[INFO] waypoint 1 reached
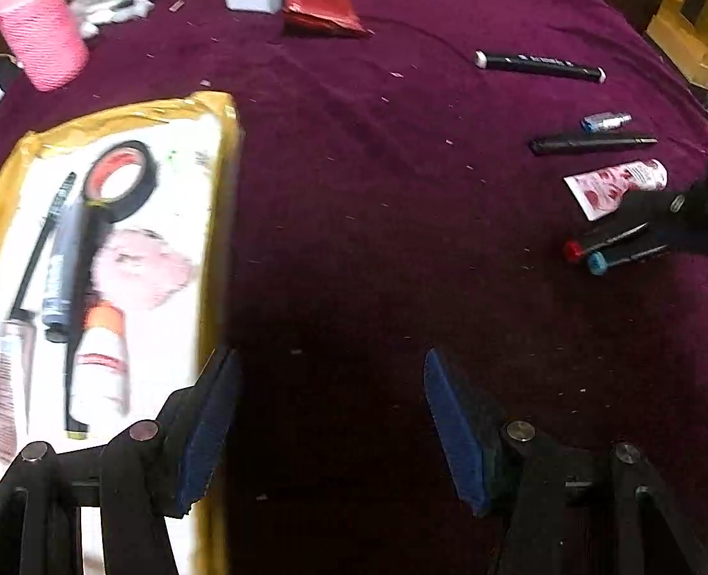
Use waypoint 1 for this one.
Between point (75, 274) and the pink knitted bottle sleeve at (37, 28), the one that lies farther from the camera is the pink knitted bottle sleeve at (37, 28).
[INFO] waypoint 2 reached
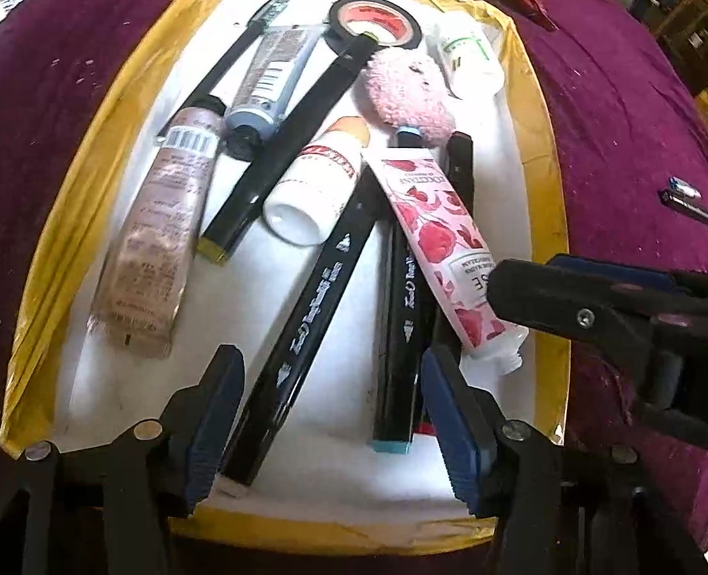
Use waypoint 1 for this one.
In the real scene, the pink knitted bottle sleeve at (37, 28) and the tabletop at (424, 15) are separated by 41.1cm, point to point.
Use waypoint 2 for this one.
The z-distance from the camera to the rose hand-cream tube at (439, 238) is 14.1cm.
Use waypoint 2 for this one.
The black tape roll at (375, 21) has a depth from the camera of 20.4cm.
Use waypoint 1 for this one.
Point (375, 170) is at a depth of 24.8cm.
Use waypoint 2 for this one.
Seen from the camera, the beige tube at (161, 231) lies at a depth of 13.6cm.
